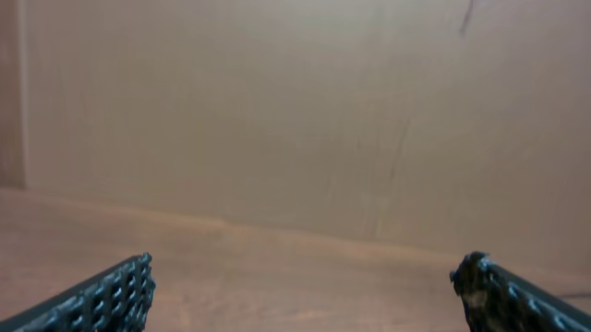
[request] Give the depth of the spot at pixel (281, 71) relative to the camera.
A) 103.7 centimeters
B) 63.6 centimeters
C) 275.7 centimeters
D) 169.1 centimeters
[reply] B
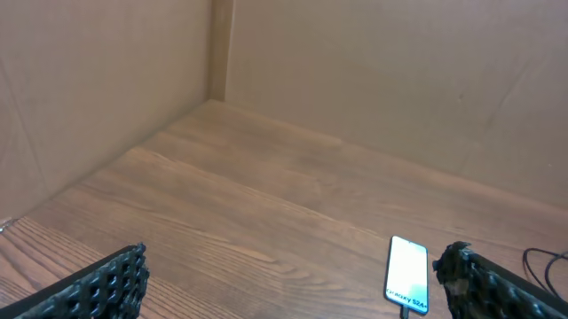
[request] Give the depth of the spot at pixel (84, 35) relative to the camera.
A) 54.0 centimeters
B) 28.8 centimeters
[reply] A
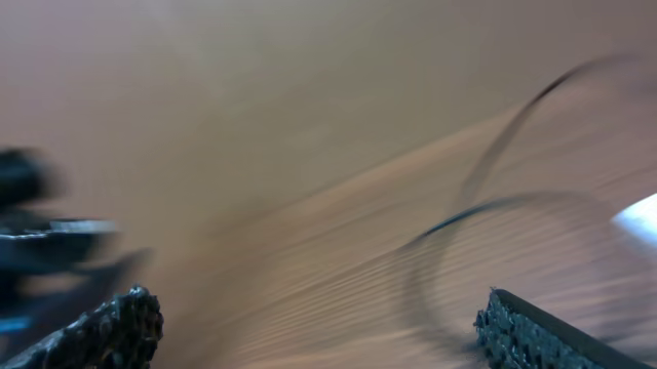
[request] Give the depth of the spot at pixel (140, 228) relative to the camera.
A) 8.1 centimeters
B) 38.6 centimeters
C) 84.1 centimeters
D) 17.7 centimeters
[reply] C
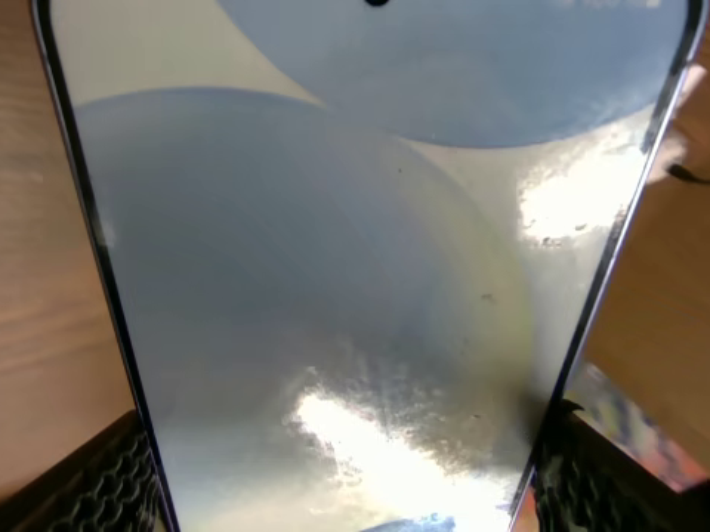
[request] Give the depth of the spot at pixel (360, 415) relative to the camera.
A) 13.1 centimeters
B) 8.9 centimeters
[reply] B
